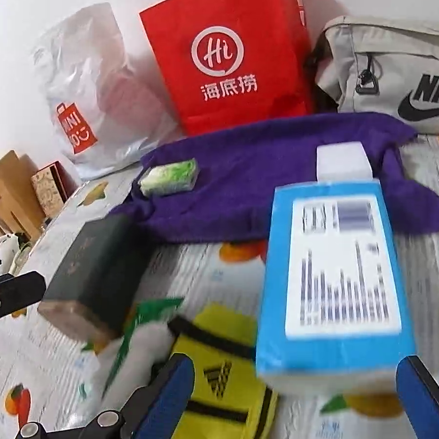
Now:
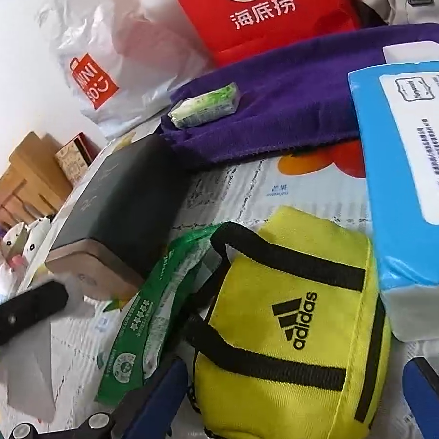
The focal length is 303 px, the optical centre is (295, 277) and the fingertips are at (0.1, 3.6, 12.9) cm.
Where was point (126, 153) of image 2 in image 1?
[103, 225]
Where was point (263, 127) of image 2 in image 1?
[208, 224]
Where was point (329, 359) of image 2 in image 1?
[237, 405]
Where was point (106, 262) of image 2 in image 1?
[88, 319]
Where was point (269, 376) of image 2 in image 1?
[199, 412]
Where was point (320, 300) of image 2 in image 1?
[234, 367]
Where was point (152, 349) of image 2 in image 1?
[126, 389]
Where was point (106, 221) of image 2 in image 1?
[89, 288]
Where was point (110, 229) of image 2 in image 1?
[92, 293]
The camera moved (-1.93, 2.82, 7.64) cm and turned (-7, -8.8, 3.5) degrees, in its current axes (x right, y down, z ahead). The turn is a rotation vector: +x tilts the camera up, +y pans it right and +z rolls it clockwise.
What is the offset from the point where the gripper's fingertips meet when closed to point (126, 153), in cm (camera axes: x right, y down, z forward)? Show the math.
Same point in image 1: (103, 225)
Lens distortion: too large to triangulate
Depth ≈ 20.6 cm
Right of the camera ≈ -14.0 cm
Down from the camera ≈ -10.3 cm
From the fingertips = (right, down, depth) - fingertips = (-14.0, -10.3, 20.6) - (0.1, 3.6, 12.9) = (-14.1, -13.9, 7.7) cm
Would the fingertips close on that exact spot? no
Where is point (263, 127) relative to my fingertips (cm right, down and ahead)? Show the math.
Same point in image 1: (208, 224)
Lens distortion: too large to triangulate
Depth ≈ 20.3 cm
Right of the camera ≈ -2.3 cm
Down from the camera ≈ -11.1 cm
From the fingertips = (right, down, depth) - fingertips = (-2.3, -11.1, 20.3) - (0.1, 3.6, 12.9) = (-2.4, -14.7, 7.4) cm
Would the fingertips close on that exact spot? no
